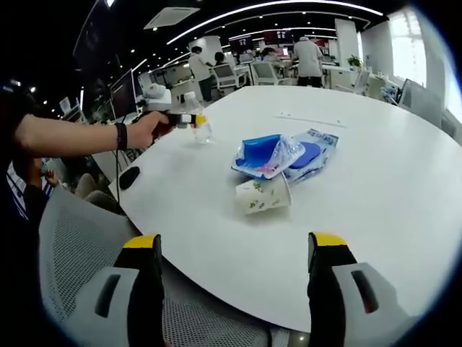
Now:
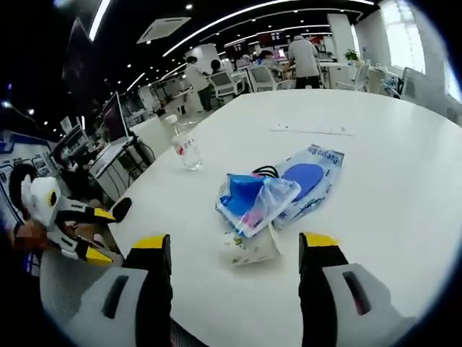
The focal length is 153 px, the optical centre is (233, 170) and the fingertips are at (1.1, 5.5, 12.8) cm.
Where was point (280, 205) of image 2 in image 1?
[291, 157]
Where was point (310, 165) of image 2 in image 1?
[309, 144]
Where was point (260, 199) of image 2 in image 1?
[277, 151]
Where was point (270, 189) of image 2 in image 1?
[284, 143]
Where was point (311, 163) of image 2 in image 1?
[310, 142]
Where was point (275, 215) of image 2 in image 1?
[287, 165]
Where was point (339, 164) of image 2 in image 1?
[334, 145]
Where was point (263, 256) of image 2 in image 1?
[277, 200]
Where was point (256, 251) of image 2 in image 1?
[272, 195]
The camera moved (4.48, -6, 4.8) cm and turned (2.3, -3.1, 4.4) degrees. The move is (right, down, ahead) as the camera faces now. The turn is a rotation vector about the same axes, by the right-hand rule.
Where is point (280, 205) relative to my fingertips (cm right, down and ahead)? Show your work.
Match in image 1: (291, 157)
Lens distortion: small
Corrected for the turn = (291, 157) rotated by (-2.3, 3.1, -4.4) degrees = (299, 158)
Disparity in y = 158 - 205 = -47 px
Pixels from centre = 158 - 170 = -12 px
Depth = (focal length · move down - pixels from centre · move ahead) / disparity = (153 · (-6) - (-12) · 4.8) / (-47) = (-918 - (-57.6)) / (-47) = -860.4 / (-47) = 18.3 cm
Right of the camera ≈ 5.9 cm
Down from the camera ≈ 4.3 cm
Offset = (right, down, depth) - fingertips = (5.9, 4.3, 18.3) - (1.1, 5.5, 12.8) = (4.8, -1.2, 5.5) cm
Would the fingertips close on that exact spot? no
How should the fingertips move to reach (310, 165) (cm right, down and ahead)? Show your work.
Match in image 1: (309, 144)
Lens distortion: too large to triangulate
Depth by eye ≈ 30.0 cm
Right of the camera ≈ 16.6 cm
Down from the camera ≈ -1.0 cm
Offset = (right, down, depth) - fingertips = (16.6, -1.0, 30.0) - (1.1, 5.5, 12.8) = (15.5, -6.5, 17.2) cm
Would the fingertips close on that exact spot? no
